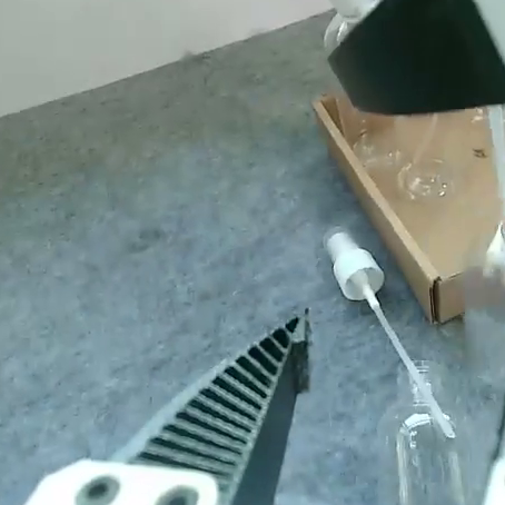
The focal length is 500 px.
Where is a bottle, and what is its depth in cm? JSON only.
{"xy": [419, 482], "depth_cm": 21.2}
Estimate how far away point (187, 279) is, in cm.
29.9
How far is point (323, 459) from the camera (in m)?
0.225
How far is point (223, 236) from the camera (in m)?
0.314
